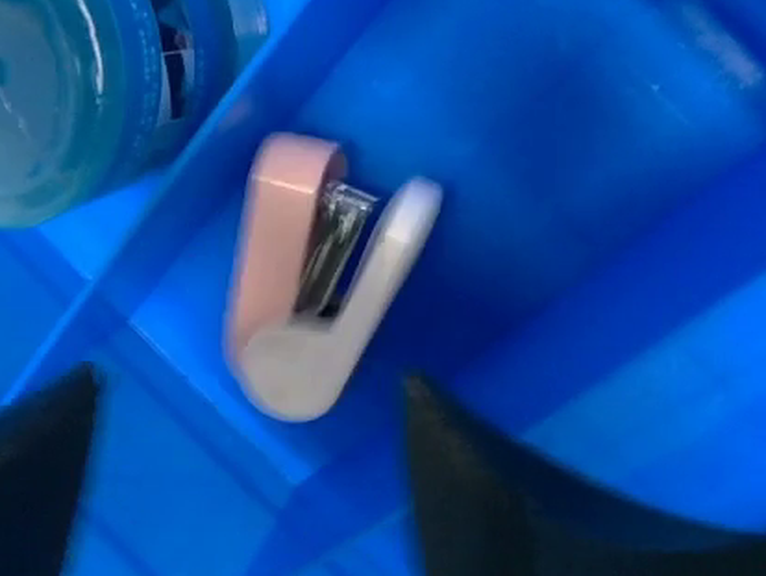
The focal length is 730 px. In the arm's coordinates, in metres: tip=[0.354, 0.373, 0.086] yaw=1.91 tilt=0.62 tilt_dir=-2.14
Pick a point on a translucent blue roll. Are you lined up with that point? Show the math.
Translucent blue roll: at (28, 56)
Going straight down, the gripper lands at: (304, 319)
Offset right in the image ≈ -0.038 m
Offset up in the image ≈ 0.062 m
Image right, in the arm's axes = (cos(yaw), sin(yaw)) = (cos(1.91), sin(1.91)) = (-0.333, 0.943)
Image up, in the arm's axes = (-sin(yaw), cos(yaw)) = (-0.943, -0.333)
Move = offset right * image right + offset up * image up = -0.038 * (-0.333, 0.943) + 0.062 * (-0.943, -0.333) = (-0.046, -0.056) m
Goal = tip + move = (0.354, 0.373) + (-0.046, -0.056) = (0.308, 0.317) m
Distance to move = sqrt((-0.046)^2 + (-0.056)^2) = 0.072 m
Lined up (within 0.02 m)? 0.072 >= 0.02, so no
